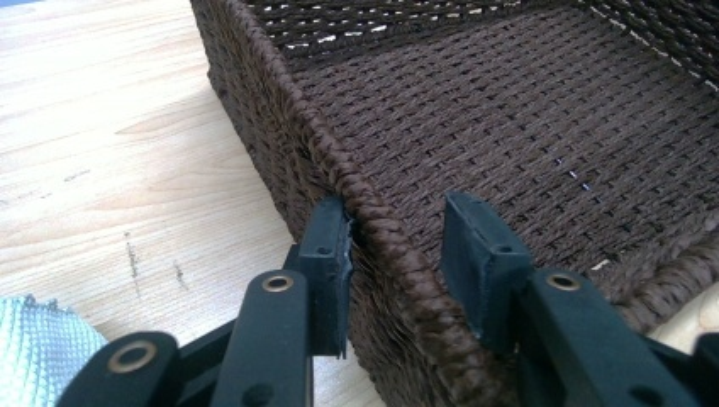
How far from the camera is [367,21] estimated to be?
0.926 ft

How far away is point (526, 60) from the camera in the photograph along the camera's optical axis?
0.304 m

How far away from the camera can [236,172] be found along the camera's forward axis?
237 mm

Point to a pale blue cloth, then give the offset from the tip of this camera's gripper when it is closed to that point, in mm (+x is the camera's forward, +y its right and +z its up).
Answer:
[34,348], offset (10, -119, -41)

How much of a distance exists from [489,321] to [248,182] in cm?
18.9

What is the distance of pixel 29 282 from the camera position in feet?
0.616

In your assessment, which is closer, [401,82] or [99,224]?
[99,224]

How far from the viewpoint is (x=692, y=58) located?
310mm

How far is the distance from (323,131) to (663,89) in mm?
329

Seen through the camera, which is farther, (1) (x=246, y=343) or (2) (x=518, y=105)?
(2) (x=518, y=105)

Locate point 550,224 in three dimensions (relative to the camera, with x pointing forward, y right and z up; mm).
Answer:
(217, 112, -12)

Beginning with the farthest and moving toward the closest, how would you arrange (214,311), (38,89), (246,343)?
(38,89), (214,311), (246,343)

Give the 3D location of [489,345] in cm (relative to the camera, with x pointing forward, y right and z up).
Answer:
(7.8, 2.7, -3.0)

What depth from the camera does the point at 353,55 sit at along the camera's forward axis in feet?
0.934

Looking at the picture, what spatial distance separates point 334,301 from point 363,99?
8.24 inches

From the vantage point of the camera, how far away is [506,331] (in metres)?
0.077

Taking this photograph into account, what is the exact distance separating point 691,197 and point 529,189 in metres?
0.110

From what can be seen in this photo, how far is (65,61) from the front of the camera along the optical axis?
27.8 cm
